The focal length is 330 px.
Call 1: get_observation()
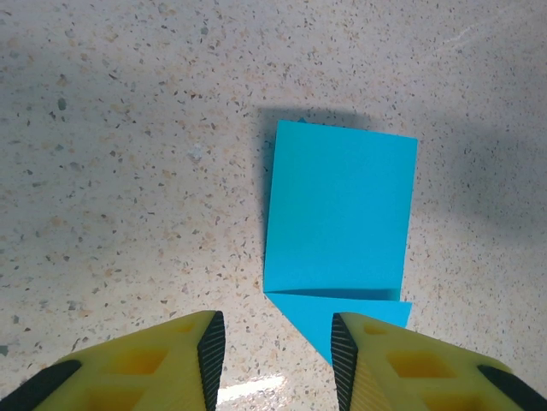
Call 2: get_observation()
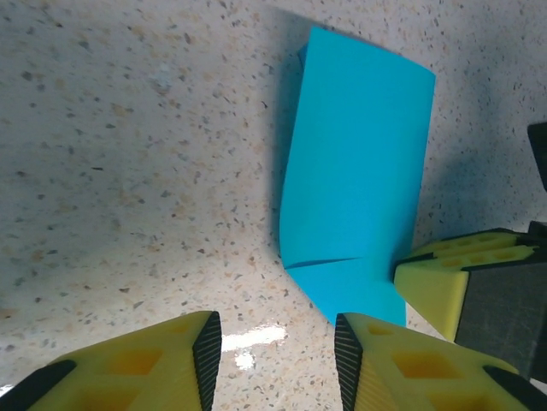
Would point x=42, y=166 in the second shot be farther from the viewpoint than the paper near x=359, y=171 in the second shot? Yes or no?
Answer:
No.
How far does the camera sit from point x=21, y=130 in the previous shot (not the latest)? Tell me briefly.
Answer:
14.0 centimeters.
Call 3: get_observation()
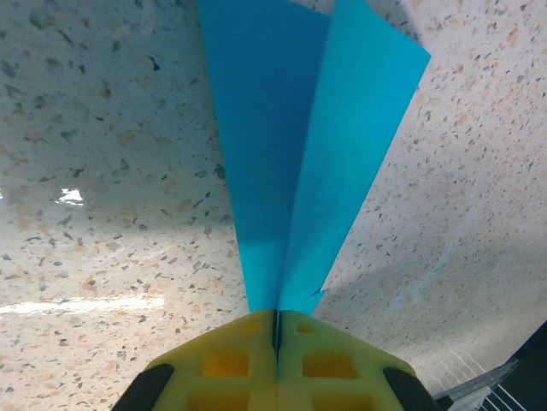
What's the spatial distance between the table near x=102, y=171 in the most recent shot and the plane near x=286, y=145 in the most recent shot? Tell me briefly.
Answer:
That's roughly 5.2 centimeters.
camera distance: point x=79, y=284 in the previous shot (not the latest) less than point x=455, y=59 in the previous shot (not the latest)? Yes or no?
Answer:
Yes.
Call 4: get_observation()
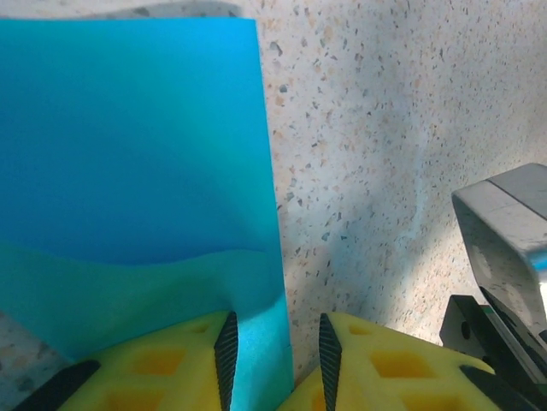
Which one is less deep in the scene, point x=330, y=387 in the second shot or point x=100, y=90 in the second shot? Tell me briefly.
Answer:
Point x=100, y=90 in the second shot, it seems.
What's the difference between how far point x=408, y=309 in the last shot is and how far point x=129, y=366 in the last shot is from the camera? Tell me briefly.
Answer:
13.2 centimeters more distance.
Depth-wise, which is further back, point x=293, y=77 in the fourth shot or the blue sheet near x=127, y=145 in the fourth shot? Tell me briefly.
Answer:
Farther: point x=293, y=77 in the fourth shot
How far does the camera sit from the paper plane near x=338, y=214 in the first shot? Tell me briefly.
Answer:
20.3 centimeters or so.
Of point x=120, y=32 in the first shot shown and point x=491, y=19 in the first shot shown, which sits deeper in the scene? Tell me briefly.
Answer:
It's point x=491, y=19 in the first shot shown.
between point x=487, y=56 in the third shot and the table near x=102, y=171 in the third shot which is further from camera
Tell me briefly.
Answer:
Point x=487, y=56 in the third shot, it's more distant.
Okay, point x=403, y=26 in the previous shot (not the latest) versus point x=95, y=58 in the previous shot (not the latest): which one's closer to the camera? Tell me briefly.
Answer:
That's point x=95, y=58 in the previous shot (not the latest).
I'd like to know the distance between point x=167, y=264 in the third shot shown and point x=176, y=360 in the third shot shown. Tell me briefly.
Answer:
4.9 centimeters
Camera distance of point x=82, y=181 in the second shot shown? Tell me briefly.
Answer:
Depth: 11.1 centimeters.
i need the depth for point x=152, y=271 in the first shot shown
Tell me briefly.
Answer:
It's roughly 16.2 centimeters from the lens.
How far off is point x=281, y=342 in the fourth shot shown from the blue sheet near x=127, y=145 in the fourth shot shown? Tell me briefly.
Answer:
~8.0 centimeters
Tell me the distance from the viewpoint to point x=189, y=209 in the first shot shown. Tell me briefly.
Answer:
I'd estimate 17.4 centimeters.
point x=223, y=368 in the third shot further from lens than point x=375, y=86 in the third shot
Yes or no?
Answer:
No.
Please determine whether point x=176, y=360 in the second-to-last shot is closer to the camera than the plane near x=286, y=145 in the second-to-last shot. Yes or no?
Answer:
Yes.
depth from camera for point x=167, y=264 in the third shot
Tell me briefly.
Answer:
Its depth is about 10.9 centimeters.
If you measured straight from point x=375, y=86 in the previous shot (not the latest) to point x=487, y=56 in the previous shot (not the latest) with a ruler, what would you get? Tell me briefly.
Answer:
Roughly 5.7 centimeters.
